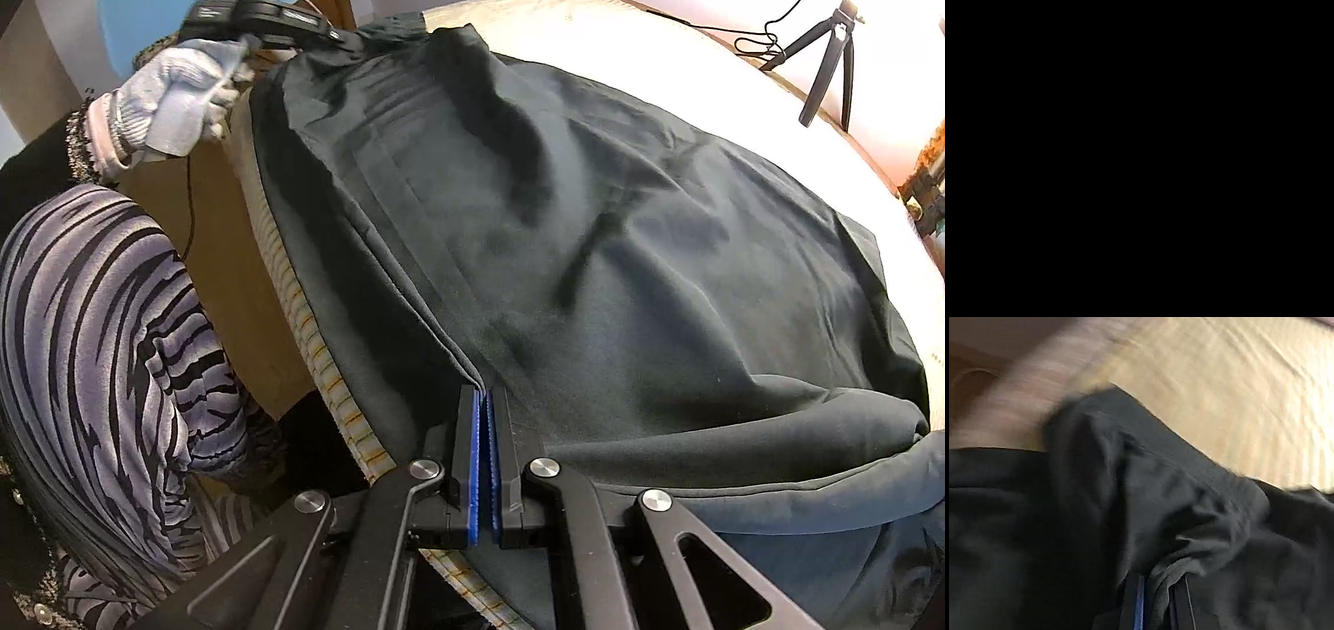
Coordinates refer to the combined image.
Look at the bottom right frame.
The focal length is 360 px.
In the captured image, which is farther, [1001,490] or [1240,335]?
[1240,335]

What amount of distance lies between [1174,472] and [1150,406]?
56 mm

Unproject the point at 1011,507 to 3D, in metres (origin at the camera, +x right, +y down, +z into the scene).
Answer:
(-0.055, 0.014, 0.145)

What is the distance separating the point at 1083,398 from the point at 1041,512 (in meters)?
0.067

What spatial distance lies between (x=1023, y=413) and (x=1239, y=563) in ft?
0.424

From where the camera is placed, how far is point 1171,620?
9.2 centimetres

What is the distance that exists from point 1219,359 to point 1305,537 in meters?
0.151

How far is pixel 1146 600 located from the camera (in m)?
0.110

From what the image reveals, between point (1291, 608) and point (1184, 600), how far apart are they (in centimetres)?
6.2

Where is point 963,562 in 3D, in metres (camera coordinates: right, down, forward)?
(-0.071, 0.034, 0.127)

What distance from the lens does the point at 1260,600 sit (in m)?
0.133

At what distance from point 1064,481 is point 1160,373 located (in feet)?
0.361

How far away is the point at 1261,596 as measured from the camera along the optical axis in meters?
0.134

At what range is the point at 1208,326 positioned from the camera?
0.286 meters

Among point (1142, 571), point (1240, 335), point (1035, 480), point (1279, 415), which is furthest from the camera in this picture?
point (1240, 335)

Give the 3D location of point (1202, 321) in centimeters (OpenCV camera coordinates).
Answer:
(5.2, -13.2, 29.0)

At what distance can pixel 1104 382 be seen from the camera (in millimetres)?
206

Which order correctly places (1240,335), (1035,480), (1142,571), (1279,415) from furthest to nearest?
1. (1240,335)
2. (1279,415)
3. (1035,480)
4. (1142,571)

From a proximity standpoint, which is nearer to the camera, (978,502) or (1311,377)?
(978,502)

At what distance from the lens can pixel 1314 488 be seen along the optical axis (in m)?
0.171

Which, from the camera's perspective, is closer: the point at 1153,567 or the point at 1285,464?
the point at 1153,567

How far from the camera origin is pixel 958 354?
27.58 inches

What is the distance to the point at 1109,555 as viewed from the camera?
0.126 meters
